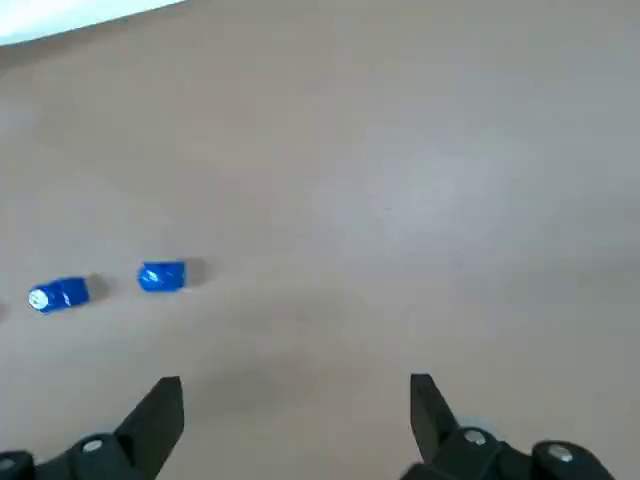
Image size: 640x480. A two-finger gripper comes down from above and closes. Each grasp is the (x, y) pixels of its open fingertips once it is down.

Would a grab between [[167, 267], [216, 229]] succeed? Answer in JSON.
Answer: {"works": false, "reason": "finger_hits_object"}

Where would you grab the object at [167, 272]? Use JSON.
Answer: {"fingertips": [[167, 300], [168, 252]]}

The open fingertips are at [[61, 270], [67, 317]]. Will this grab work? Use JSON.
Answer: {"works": true}

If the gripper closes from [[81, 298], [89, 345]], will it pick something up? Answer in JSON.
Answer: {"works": false, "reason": "finger_hits_object"}

